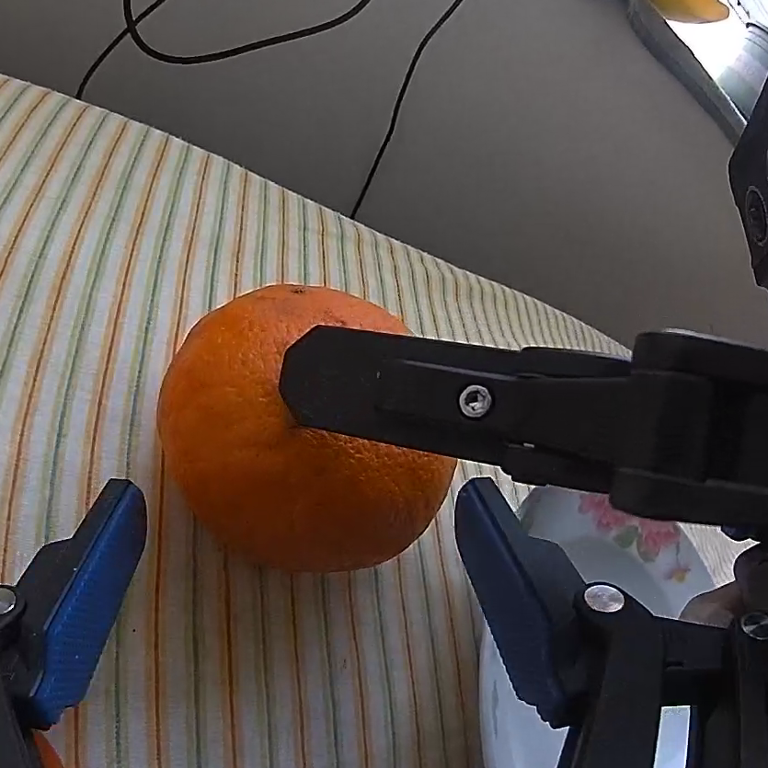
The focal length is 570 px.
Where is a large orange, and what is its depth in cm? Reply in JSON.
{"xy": [296, 499], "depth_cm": 11.0}
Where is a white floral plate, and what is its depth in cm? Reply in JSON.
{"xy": [644, 557], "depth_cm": 19.6}
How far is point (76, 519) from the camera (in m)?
0.123
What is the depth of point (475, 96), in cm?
35.3
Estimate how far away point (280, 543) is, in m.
0.114
